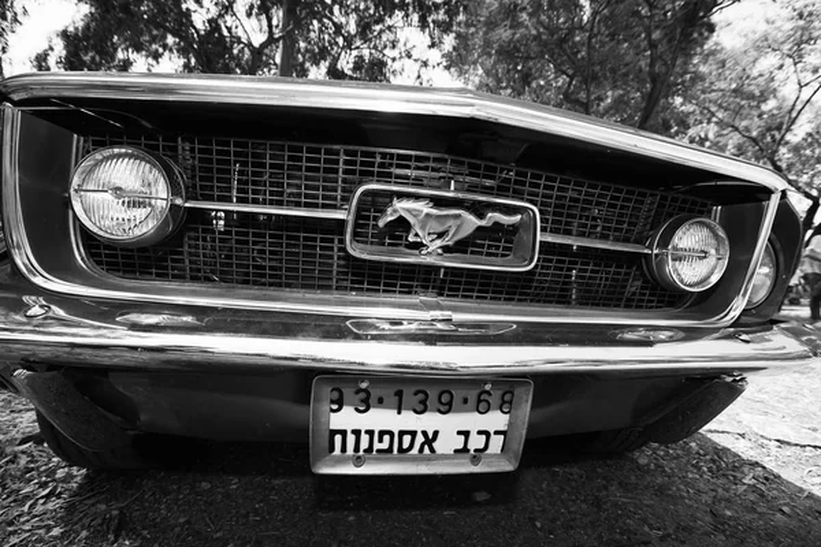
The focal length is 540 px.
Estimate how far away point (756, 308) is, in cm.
101.6
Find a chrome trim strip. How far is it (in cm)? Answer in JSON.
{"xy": [268, 209], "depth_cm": 82.4}
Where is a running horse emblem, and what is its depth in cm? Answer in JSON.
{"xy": [439, 223], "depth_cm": 82.6}
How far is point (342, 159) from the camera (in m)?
0.84
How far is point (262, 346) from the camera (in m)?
0.68
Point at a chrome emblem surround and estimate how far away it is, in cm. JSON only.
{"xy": [441, 227], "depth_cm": 82.7}
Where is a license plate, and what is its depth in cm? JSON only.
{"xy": [418, 425], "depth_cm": 77.5}
